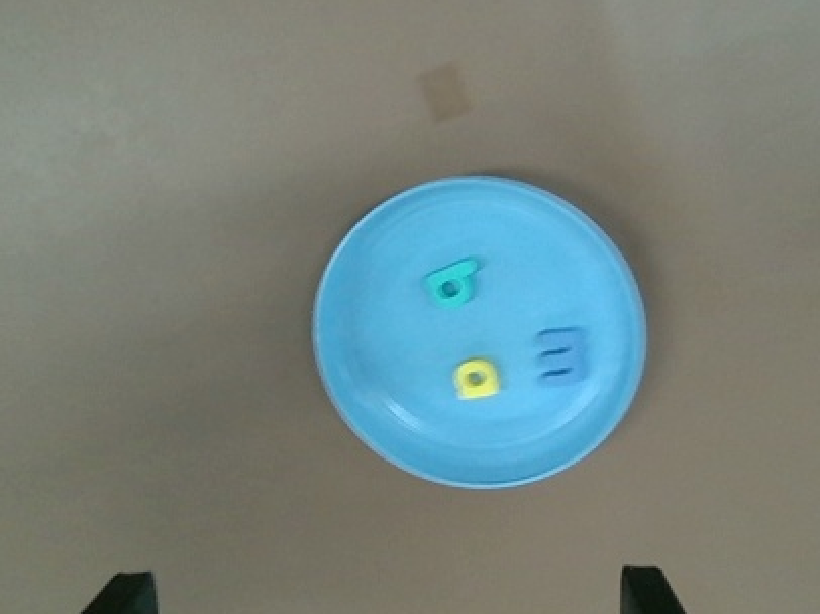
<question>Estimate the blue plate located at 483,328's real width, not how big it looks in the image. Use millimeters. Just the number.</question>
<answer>198</answer>
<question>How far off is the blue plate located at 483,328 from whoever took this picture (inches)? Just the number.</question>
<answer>19.2</answer>
